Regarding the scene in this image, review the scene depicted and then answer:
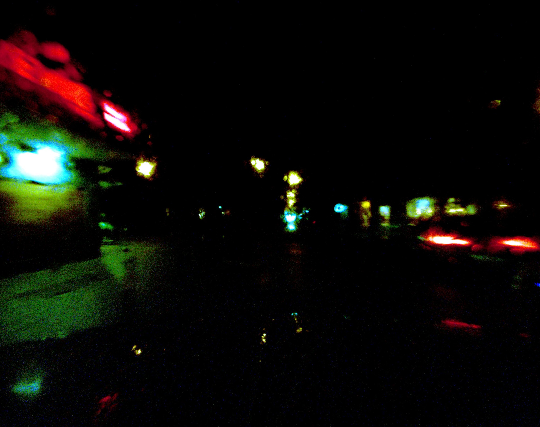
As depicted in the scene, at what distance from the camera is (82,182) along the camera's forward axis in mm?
6345

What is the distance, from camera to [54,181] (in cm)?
559

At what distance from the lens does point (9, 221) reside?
185 inches

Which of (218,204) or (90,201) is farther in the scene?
(218,204)

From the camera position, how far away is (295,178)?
3783 centimetres

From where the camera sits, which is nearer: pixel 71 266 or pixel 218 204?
pixel 71 266

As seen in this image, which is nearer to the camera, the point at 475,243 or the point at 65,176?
the point at 475,243

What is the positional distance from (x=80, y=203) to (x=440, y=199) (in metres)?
25.4

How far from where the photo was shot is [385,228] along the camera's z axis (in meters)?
20.8

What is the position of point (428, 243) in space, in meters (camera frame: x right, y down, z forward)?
(4.46, 0.79, 5.37)

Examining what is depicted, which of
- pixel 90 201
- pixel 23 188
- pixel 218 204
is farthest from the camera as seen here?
pixel 218 204

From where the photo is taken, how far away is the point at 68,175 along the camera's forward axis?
5981 mm

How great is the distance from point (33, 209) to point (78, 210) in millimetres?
1080

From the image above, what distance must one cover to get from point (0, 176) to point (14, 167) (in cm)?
37

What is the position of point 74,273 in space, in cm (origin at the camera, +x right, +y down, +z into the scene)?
(-580, 171, 559)

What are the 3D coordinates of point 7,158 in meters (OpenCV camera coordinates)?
(-6.50, -1.40, 4.67)

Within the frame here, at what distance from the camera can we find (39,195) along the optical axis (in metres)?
5.28

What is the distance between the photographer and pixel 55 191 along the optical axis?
18.4ft

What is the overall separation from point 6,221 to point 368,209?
25.3 meters

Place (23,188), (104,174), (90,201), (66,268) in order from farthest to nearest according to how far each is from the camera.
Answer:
(104,174) → (90,201) → (66,268) → (23,188)

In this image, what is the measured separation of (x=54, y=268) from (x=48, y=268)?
6.2 inches

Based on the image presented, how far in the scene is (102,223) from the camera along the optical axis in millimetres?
6794

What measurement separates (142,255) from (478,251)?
10.6 meters
